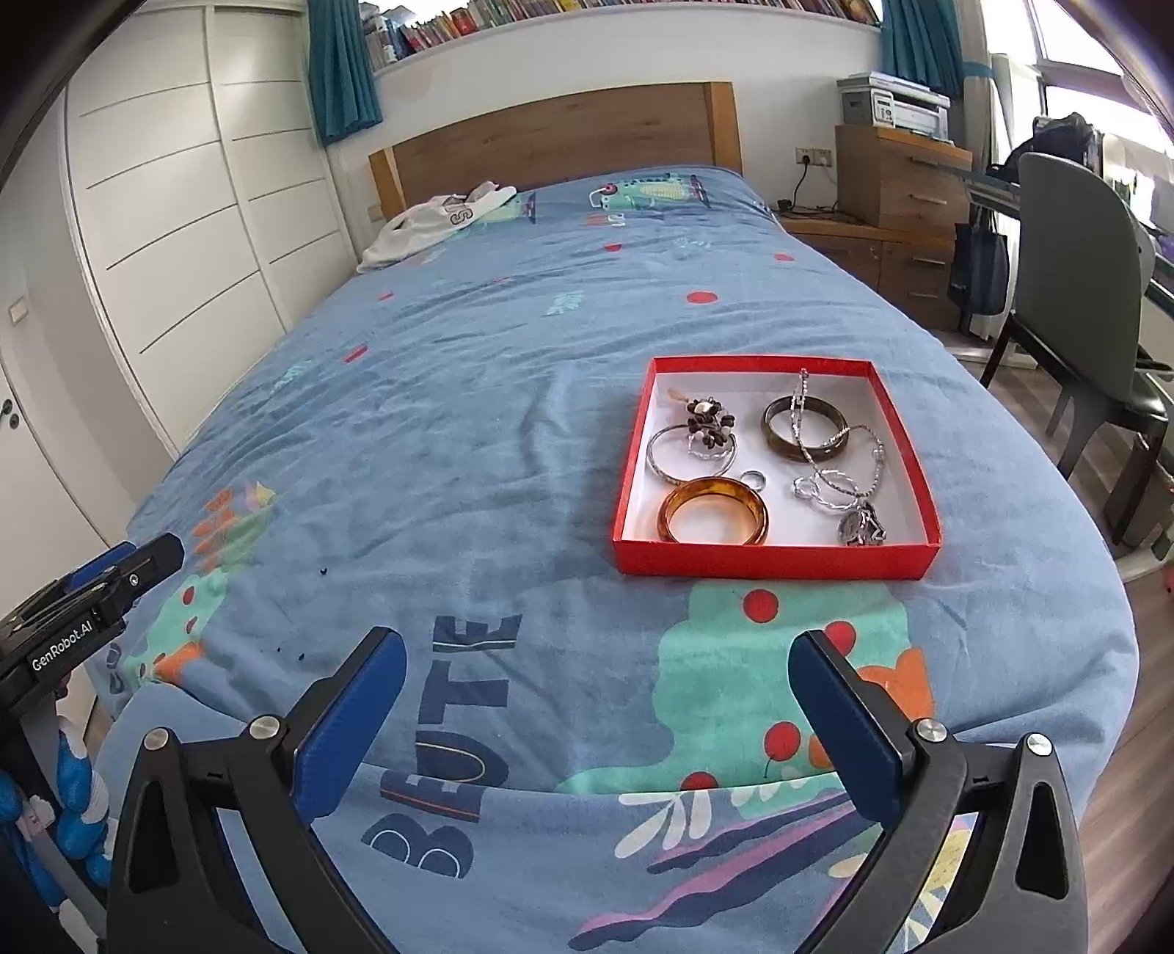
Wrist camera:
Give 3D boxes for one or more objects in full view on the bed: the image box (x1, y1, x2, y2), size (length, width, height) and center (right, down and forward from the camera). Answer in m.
- red box: [613, 356, 941, 580]; [0.217, 0.214, 0.031]; [0.138, -0.021, 0.307] m

